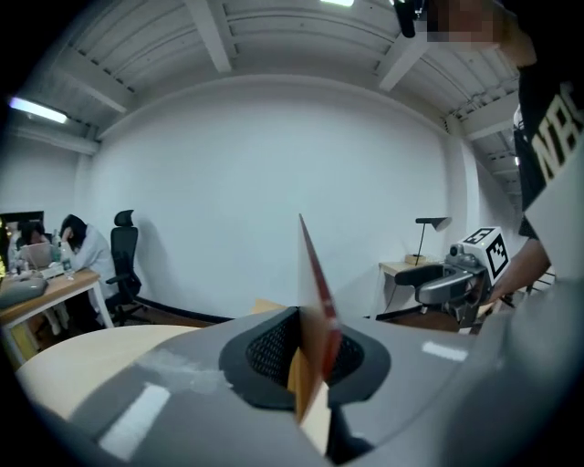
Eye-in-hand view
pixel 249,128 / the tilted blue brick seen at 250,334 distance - No tilted blue brick in view
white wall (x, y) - 274,165
